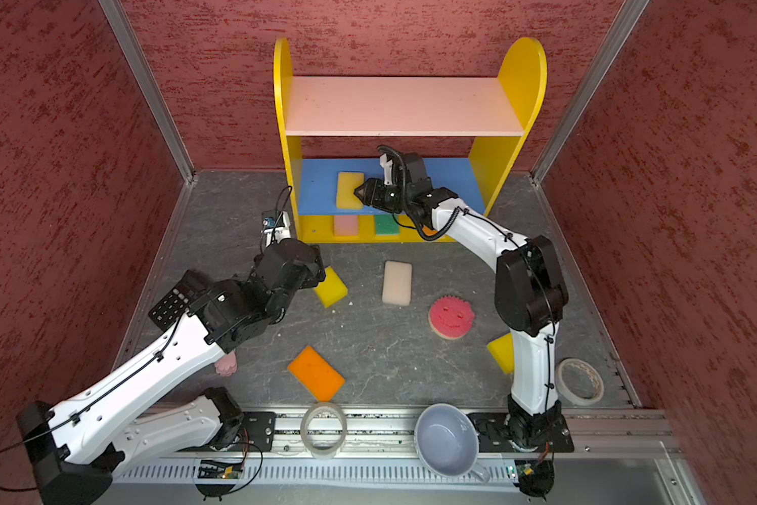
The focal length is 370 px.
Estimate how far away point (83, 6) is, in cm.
78.5
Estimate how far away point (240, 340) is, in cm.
48.2
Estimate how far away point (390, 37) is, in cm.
90.7
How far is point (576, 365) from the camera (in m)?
0.840
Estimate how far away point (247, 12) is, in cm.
86.5
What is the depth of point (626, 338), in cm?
88.4
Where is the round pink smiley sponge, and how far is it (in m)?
(451, 318), 0.883 m
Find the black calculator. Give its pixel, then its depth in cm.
(185, 287), 93.9 cm
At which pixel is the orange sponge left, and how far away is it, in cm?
(308, 366), 82.4 cm
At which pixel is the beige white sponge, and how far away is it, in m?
(397, 281), 0.958 m
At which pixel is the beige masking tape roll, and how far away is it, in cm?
(575, 381), 82.4 cm
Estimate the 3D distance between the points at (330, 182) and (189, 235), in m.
0.445
